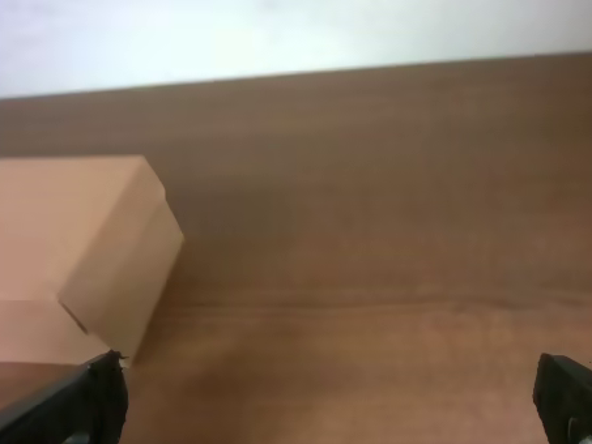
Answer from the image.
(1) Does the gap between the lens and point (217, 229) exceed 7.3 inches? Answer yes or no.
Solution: yes
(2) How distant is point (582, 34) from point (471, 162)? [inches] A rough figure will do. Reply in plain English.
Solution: It's about 13 inches.
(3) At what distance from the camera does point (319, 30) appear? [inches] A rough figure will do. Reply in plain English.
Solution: Maybe 23 inches.
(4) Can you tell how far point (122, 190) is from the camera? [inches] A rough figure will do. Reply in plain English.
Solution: That's 13 inches.
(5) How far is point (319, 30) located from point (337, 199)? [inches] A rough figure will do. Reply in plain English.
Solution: Around 11 inches, point to point.
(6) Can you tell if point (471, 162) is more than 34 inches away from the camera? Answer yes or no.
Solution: no
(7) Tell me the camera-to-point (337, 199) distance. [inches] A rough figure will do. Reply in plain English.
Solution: 17 inches, roughly.
